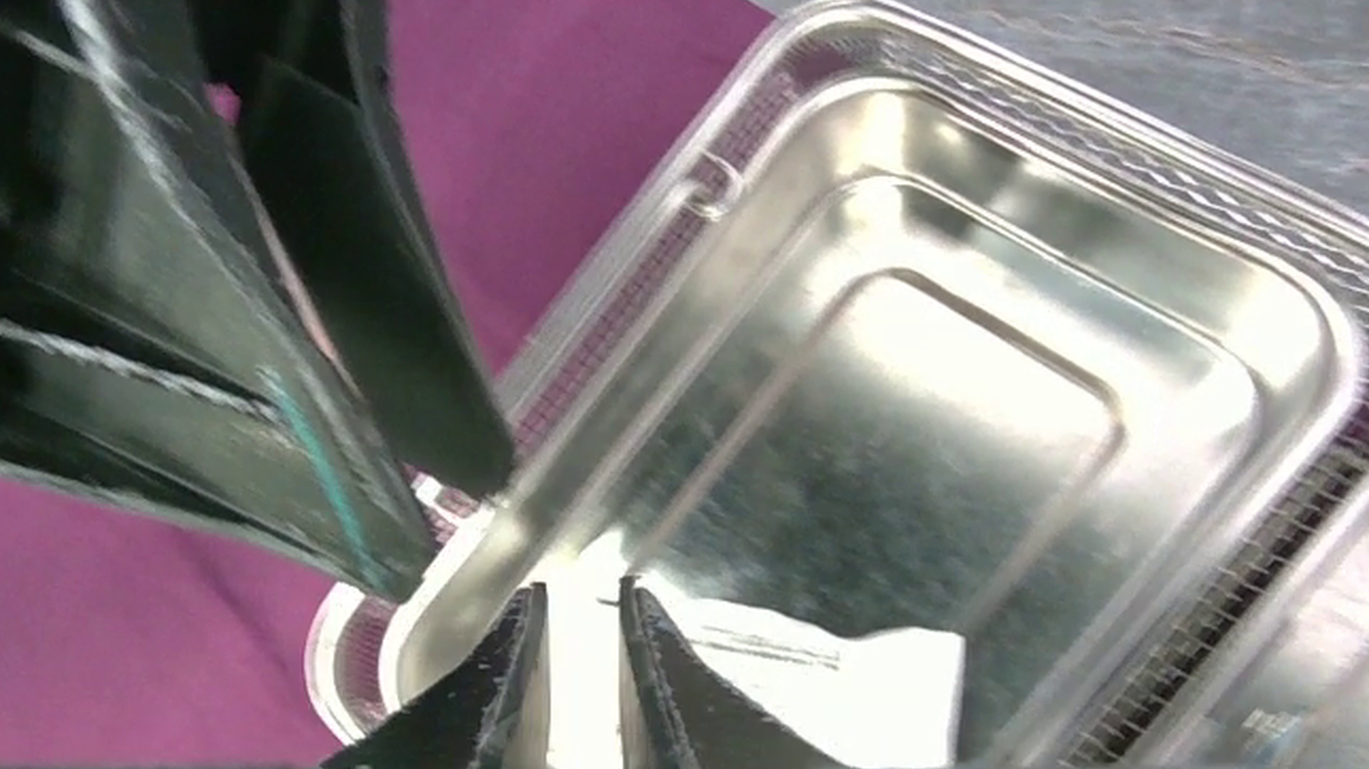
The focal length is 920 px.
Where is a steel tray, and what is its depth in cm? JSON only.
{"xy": [857, 69], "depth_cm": 26.0}
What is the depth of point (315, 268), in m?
0.17
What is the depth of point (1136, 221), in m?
0.24
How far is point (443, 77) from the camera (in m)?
0.38
